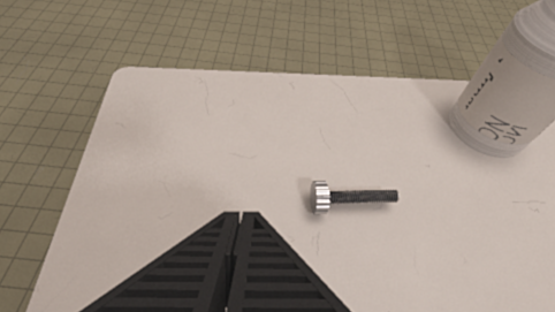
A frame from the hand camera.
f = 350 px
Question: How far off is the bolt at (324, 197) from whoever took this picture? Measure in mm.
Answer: about 190 mm

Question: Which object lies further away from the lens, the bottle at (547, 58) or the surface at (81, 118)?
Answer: the surface at (81, 118)

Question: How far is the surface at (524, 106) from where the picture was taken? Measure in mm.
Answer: about 207 mm

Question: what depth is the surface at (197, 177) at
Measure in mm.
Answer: about 212 mm

